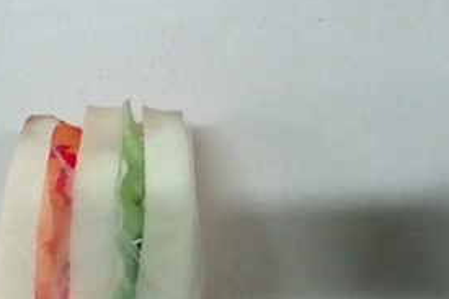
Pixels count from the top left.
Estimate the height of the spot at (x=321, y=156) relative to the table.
about 0.000 metres

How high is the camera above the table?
about 0.205 metres

